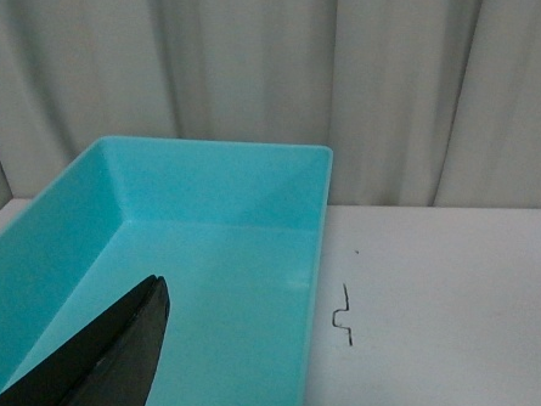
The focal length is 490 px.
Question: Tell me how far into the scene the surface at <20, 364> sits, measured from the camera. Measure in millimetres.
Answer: 403 mm

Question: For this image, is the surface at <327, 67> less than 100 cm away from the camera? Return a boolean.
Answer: true

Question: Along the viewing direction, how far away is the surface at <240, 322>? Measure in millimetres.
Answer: 428 mm

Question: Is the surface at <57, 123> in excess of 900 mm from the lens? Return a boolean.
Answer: false

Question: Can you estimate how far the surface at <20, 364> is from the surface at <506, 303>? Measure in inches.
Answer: 16.4 in

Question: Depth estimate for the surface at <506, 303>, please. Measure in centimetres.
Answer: 43.6 cm

